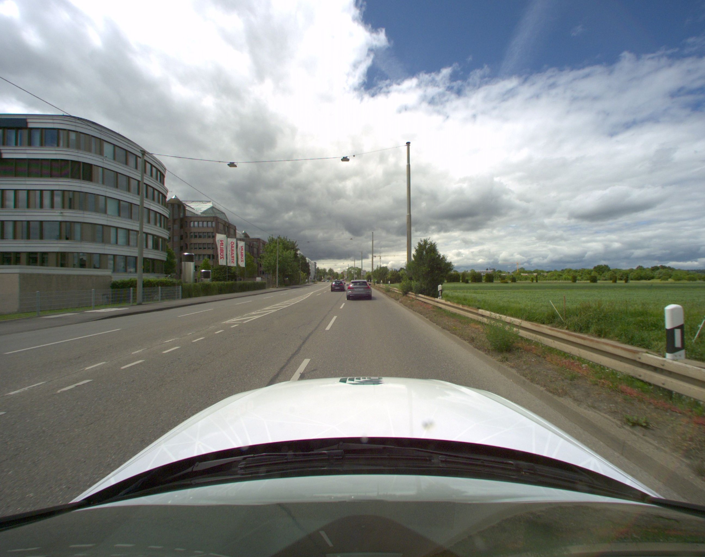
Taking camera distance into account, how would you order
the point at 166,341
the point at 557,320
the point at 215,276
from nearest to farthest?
1. the point at 166,341
2. the point at 557,320
3. the point at 215,276

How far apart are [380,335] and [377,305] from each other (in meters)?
8.03

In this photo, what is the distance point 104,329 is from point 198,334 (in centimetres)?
449

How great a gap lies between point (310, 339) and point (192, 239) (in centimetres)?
7853

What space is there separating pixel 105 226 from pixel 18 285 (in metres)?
20.6

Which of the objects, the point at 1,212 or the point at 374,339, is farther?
the point at 1,212

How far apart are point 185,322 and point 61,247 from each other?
33255mm

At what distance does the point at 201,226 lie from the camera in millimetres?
71551

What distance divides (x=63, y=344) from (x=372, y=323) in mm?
8444

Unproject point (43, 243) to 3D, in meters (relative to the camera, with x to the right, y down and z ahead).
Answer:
(-35.07, -3.66, 29.42)

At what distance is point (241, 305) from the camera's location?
1739 cm

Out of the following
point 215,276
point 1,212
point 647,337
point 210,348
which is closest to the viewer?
point 210,348

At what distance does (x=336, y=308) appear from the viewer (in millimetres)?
14026

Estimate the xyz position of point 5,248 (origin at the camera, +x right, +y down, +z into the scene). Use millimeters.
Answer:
(-39364, -3165, 29466)

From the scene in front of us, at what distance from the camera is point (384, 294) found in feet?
79.1

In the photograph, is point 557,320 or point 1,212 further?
point 1,212

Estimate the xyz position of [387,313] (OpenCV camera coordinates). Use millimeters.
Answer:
(1303, 1567, 11551)

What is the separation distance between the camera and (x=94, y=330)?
8.99 meters

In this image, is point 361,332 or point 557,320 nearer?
point 361,332

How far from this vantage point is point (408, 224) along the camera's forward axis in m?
17.6

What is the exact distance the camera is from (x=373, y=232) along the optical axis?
2055 inches

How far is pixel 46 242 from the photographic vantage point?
96.7 feet

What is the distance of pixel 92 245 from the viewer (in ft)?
102
